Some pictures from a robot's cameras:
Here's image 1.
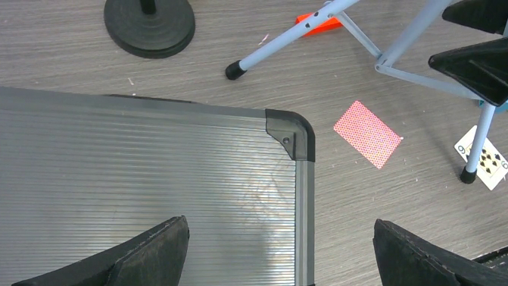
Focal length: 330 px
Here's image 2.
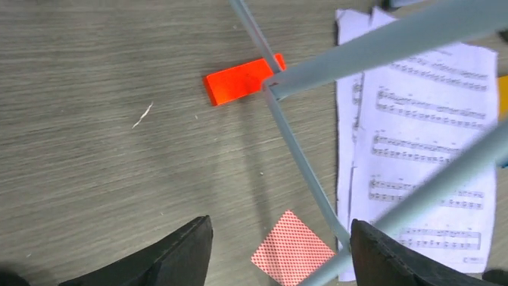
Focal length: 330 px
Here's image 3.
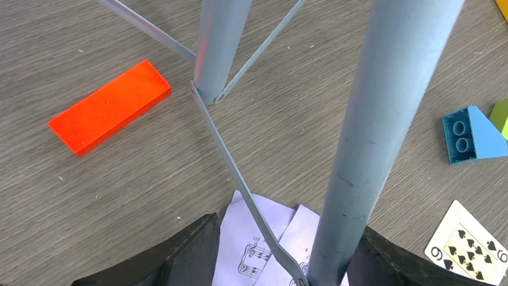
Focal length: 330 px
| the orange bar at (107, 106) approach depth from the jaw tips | 3.7 inches |
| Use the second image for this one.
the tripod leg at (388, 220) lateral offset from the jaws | Right by 2.3 inches |
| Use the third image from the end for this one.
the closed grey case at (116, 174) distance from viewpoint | 10.4 inches |
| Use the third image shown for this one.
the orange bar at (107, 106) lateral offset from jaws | Left by 4.4 inches |
